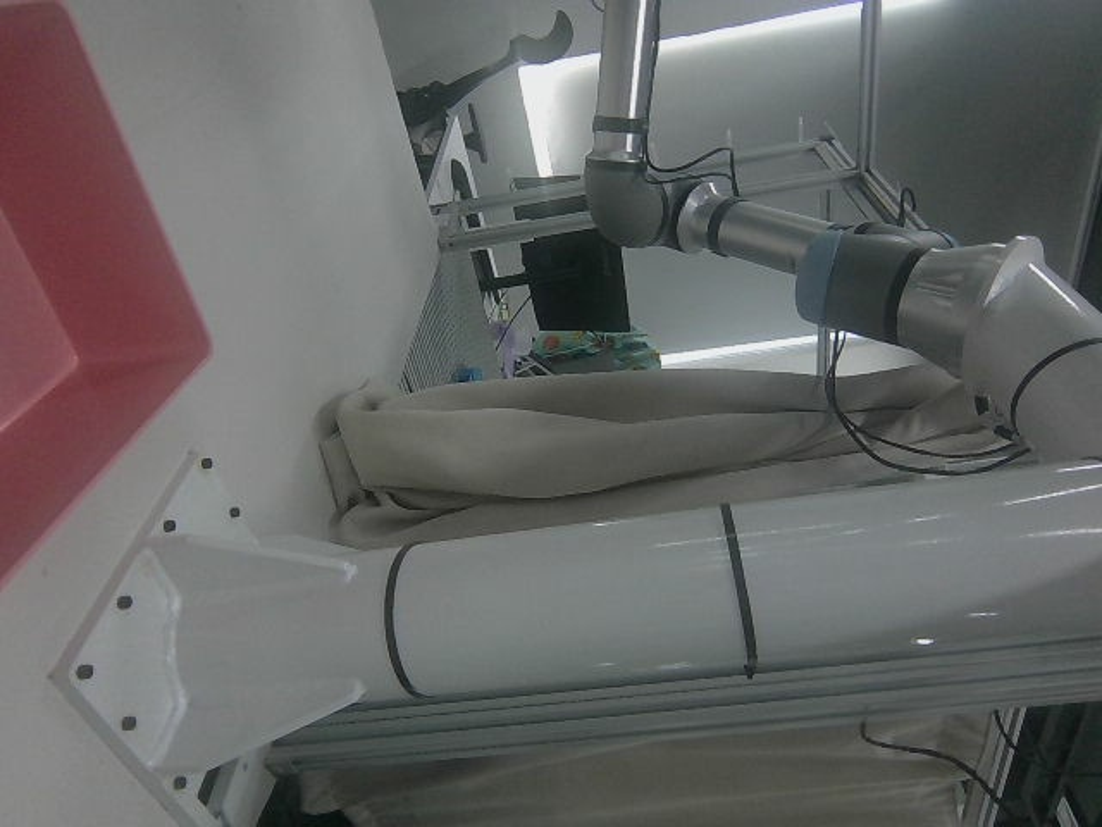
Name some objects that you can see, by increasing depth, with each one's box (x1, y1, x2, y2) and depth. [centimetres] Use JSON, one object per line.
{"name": "red plastic bin", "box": [0, 0, 210, 582], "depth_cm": 56.7}
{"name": "beige curtain", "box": [324, 365, 992, 548], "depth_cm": 96.2}

